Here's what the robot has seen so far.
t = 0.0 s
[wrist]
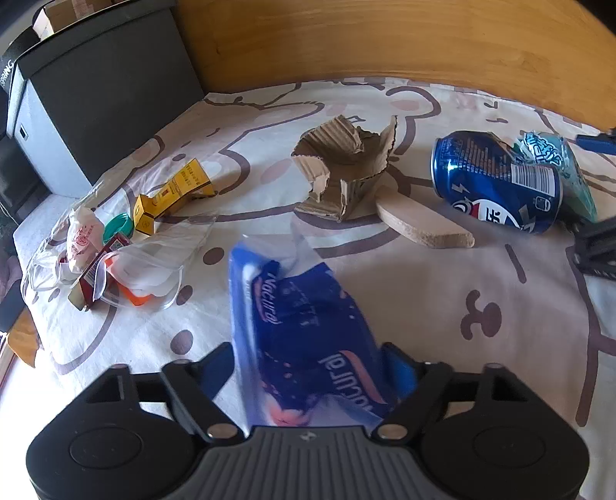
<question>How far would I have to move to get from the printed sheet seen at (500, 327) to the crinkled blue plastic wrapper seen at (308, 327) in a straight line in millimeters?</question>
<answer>120 mm</answer>
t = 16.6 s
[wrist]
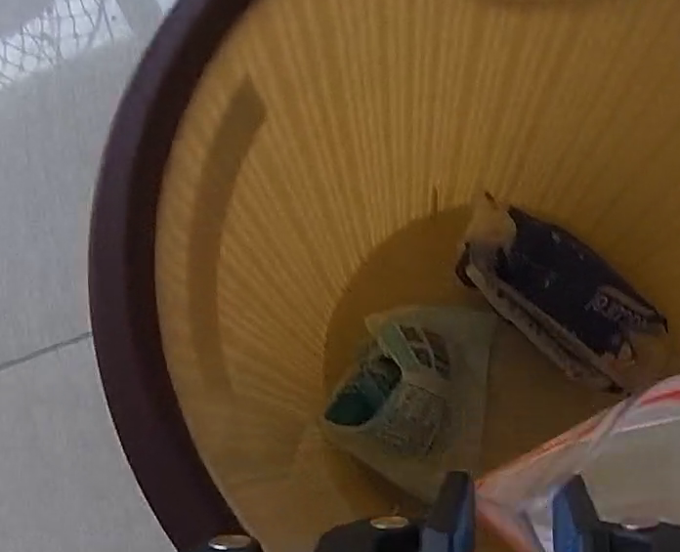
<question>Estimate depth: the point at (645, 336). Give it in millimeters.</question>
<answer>357 mm</answer>
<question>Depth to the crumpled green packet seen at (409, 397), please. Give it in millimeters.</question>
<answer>348 mm</answer>
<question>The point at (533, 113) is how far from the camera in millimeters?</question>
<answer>314 mm</answer>
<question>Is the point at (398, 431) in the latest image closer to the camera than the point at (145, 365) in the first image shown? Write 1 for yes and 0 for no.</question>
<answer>0</answer>
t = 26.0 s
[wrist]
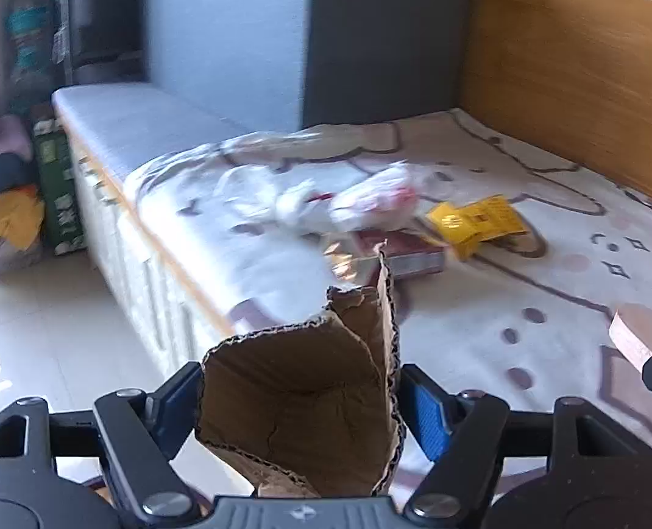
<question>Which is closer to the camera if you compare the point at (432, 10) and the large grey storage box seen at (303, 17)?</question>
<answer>The large grey storage box seen at (303, 17)</answer>
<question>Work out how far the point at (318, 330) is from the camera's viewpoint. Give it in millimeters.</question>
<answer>135 mm</answer>
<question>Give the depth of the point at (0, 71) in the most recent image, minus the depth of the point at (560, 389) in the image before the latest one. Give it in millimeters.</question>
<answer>776 mm</answer>
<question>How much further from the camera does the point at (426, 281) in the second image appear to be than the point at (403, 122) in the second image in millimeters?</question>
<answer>99 mm</answer>
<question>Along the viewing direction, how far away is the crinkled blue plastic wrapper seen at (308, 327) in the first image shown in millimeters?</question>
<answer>136 mm</answer>
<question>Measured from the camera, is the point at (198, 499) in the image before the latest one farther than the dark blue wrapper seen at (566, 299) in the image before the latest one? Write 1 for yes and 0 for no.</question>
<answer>0</answer>
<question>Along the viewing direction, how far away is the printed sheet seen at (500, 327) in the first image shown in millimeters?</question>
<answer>148 mm</answer>
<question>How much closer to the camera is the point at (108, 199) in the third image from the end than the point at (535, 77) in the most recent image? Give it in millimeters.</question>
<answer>263 mm</answer>
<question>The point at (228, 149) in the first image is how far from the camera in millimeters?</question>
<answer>373 mm</answer>
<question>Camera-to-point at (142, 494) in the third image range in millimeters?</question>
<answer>61 mm</answer>
